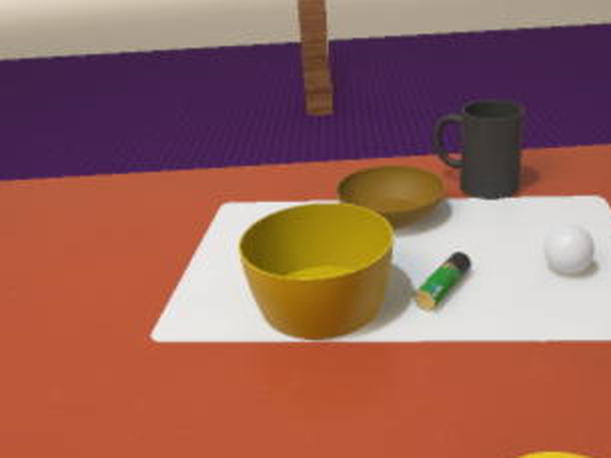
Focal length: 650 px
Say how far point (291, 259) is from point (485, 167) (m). 0.246 meters
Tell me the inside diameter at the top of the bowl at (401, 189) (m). 0.112 meters
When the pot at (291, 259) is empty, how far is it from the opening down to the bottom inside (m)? 0.061 meters
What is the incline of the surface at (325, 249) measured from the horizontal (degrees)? 77 degrees
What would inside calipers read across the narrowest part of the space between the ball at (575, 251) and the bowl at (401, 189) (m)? 0.117 meters
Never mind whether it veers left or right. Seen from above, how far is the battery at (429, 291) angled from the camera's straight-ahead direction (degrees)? 41 degrees
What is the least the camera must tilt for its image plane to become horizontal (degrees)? 62 degrees
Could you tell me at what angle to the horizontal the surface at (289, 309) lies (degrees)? 80 degrees
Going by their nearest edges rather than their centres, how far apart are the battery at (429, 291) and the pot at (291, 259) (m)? 0.023 meters
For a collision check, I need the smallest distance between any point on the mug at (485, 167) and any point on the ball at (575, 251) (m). 0.129 meters
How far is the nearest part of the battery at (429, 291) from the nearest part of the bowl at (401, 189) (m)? 0.069 meters
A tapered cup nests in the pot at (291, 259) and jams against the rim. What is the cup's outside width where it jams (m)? 0.124 meters
